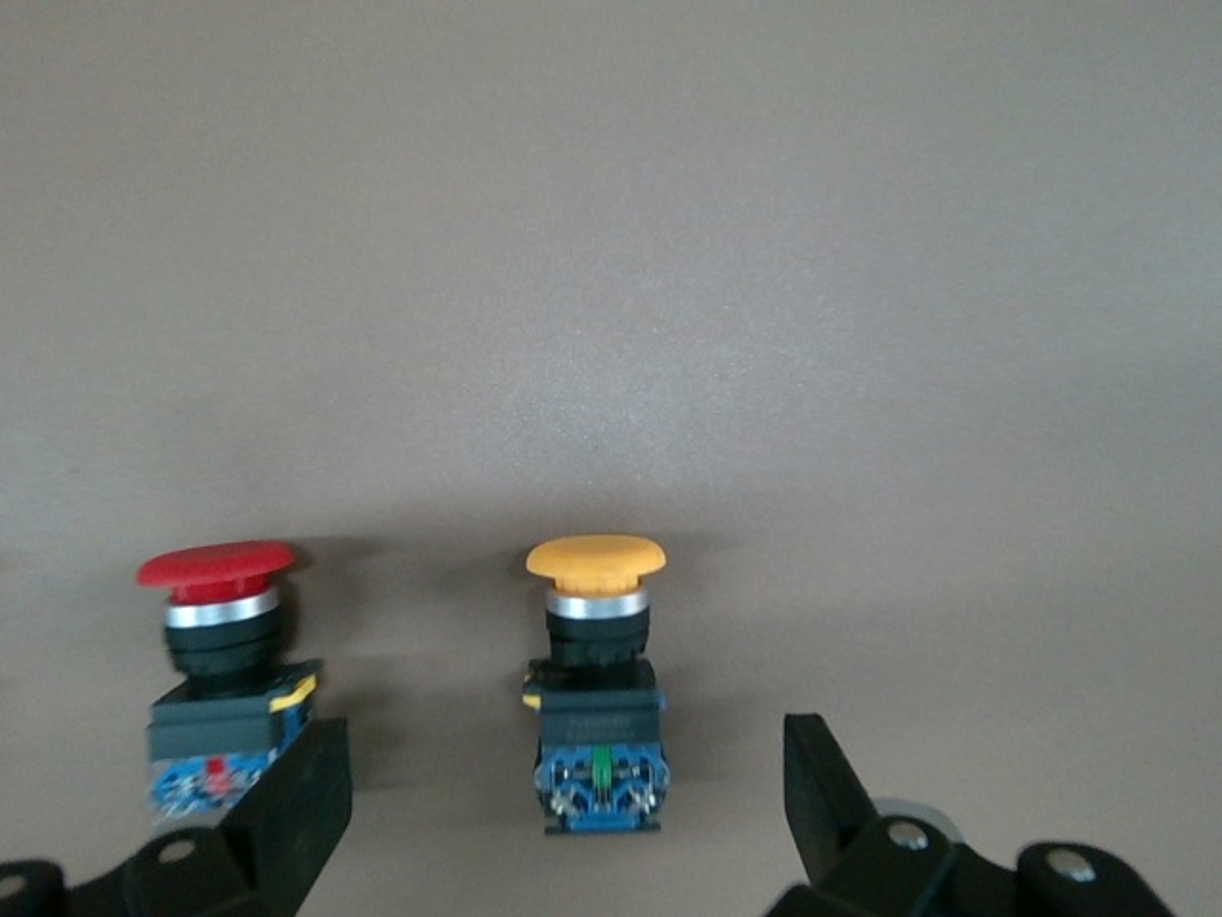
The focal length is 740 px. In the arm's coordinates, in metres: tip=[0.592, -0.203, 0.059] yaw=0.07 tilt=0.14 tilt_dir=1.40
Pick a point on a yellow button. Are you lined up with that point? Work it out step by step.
Yellow button: pixel (596, 667)
Spot straight below the gripper: (570, 680)
Offset right in the picture ≈ 0.007 m
Offset up in the picture ≈ 0.003 m
Picture right, in the arm's axes = (cos(yaw), sin(yaw)) = (cos(0.07), sin(0.07)) = (0.998, 0.070)
Picture up, in the arm's axes = (-sin(yaw), cos(yaw)) = (-0.070, 0.998)
Move = offset right · picture right + offset up · picture up = 0.007 · (0.998, 0.070) + 0.003 · (-0.070, 0.998) = (0.007, 0.003) m
Goal = tip + move = (0.592, -0.203) + (0.007, 0.003) = (0.599, -0.200) m
Distance to move = √(0.007² + 0.003²) = 0.008 m
Lined up (within 0.02 m)? 0.008 < 0.02, so yes
